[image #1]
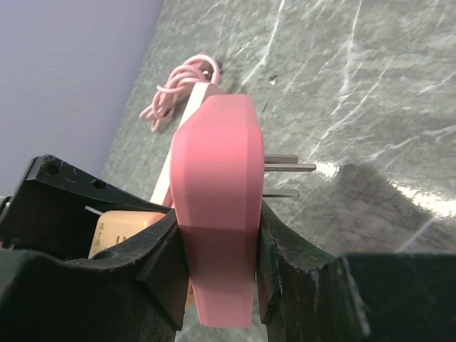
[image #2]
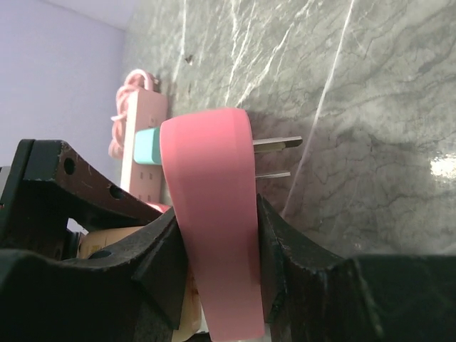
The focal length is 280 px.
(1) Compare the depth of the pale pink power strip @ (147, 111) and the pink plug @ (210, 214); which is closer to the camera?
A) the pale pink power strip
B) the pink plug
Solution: B) the pink plug
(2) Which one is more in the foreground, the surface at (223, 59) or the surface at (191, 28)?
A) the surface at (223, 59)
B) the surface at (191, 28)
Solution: A) the surface at (223, 59)
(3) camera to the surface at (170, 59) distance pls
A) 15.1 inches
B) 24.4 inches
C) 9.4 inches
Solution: A) 15.1 inches
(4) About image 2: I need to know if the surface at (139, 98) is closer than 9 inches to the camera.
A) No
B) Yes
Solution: A) No
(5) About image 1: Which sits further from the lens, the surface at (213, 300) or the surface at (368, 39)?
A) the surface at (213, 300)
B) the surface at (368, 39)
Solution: B) the surface at (368, 39)
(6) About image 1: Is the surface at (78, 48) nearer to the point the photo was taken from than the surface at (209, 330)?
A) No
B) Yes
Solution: A) No
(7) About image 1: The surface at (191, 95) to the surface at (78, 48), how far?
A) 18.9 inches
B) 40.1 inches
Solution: A) 18.9 inches
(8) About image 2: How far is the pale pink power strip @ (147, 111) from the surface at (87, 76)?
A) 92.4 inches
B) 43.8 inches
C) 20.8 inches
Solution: C) 20.8 inches
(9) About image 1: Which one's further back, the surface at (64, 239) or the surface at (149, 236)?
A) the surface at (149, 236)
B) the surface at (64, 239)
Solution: B) the surface at (64, 239)
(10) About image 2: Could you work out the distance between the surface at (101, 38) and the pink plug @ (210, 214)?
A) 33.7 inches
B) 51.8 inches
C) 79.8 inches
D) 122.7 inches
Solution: A) 33.7 inches
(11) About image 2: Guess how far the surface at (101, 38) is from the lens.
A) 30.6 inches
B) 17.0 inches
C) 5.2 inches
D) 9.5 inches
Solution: A) 30.6 inches
